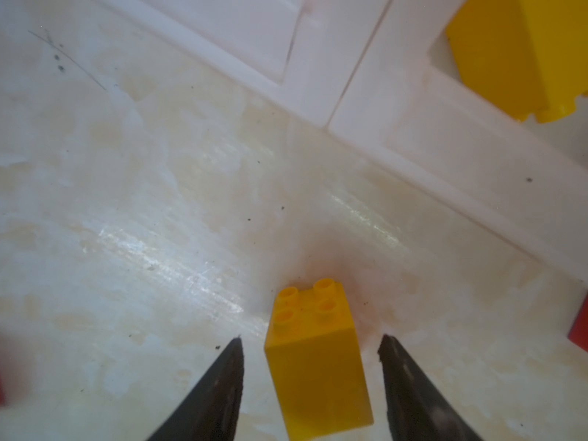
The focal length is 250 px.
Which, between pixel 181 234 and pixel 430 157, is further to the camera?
pixel 181 234

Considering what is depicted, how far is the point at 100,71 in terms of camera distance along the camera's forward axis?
0.325 ft

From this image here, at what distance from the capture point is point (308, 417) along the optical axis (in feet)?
0.30

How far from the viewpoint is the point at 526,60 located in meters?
0.06

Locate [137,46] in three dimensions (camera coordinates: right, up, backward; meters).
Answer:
(-0.059, 0.062, -0.096)

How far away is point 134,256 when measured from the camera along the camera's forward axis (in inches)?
4.49

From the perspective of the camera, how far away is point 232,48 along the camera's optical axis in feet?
0.21

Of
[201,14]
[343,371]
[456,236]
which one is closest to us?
[201,14]

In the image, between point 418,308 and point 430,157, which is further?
point 418,308

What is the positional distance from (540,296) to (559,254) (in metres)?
0.06

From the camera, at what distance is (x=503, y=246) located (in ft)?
0.35

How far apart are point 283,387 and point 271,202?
2.54 inches

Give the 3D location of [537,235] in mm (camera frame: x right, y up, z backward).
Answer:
(75, -4, -71)

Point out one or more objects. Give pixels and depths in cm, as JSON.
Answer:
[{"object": "binned yellow brick", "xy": [551, 57], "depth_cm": 6.0}, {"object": "four-stud yellow brick", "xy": [314, 363], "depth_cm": 8.6}]

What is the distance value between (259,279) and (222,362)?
37mm

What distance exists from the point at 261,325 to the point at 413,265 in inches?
2.95

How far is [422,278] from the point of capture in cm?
11.1

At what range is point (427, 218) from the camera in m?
0.10
